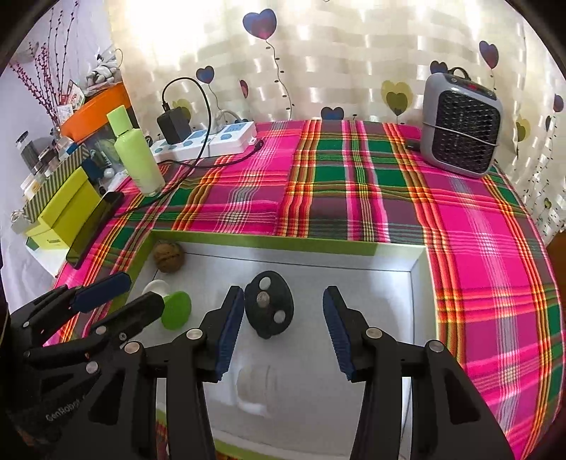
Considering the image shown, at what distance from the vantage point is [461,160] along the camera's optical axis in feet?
0.643

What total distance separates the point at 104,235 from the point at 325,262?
33.6 cm

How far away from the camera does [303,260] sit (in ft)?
0.548

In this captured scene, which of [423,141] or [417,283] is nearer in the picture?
[417,283]

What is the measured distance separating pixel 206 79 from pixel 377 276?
51.3 centimetres

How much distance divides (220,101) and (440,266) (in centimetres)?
52.1

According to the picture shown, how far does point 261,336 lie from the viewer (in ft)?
0.464

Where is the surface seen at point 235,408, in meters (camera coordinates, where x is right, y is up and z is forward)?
(-0.032, -0.118, 0.114)

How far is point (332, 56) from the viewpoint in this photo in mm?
282

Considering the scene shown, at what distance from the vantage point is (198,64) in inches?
13.46

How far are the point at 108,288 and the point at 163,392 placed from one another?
93mm

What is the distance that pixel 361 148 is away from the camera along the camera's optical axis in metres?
0.281

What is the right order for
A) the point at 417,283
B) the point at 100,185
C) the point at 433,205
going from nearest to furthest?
the point at 417,283
the point at 433,205
the point at 100,185

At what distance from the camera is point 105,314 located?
174 mm

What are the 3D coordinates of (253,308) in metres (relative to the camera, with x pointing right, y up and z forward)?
(-0.020, -0.048, 0.143)

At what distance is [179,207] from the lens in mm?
261

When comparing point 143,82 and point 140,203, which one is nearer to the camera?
point 140,203

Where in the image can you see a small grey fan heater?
[462, 126]
